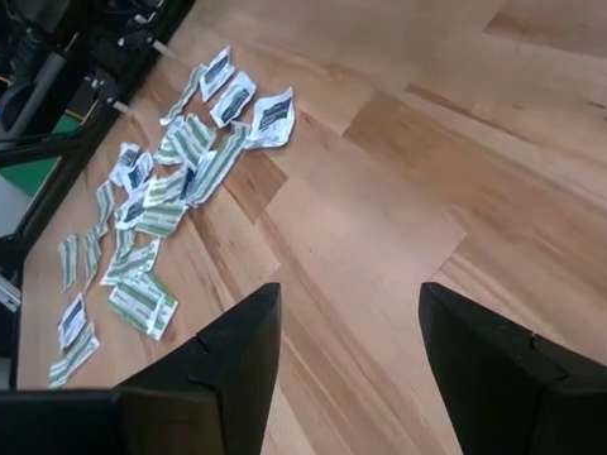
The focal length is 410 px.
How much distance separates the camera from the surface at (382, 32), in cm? 28.4 cm
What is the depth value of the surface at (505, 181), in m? 0.183 m
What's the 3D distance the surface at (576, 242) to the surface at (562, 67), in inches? 3.4 in
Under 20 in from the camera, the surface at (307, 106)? yep
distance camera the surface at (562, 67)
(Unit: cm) 18.5 cm
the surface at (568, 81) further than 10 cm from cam yep
